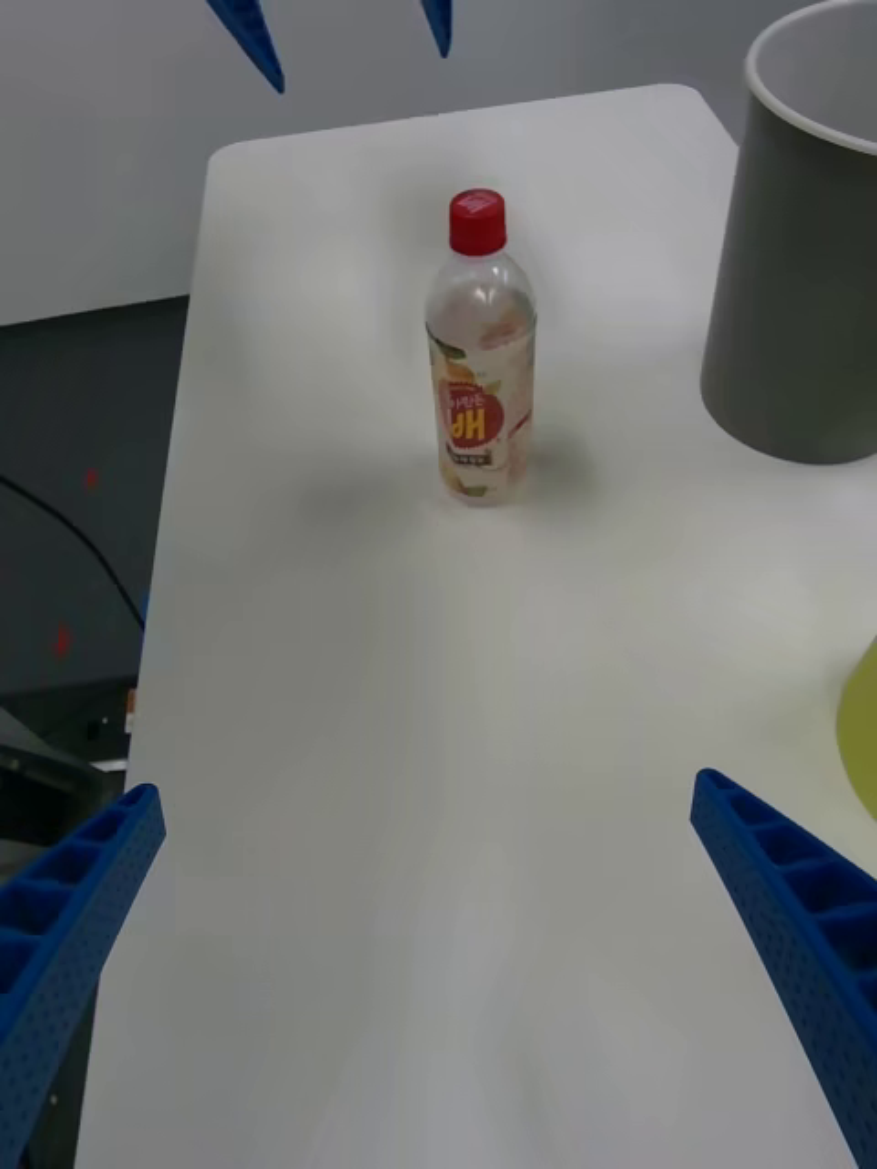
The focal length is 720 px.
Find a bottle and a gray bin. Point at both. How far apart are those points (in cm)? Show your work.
Bottle: at (479, 375), depth ≈ 41.2 cm
Gray bin: at (804, 240), depth ≈ 41.5 cm
Offset in the image plane ≈ 20.8 cm
Depth offset = 41.5 − 41.2 = 0.3 cm
Total distance = √(offset in the image plane² + depth offset²) = √(20.8² + 0.3²) = 20.8 cm
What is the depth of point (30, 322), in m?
1.936
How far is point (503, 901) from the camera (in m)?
0.369
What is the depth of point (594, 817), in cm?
39.0
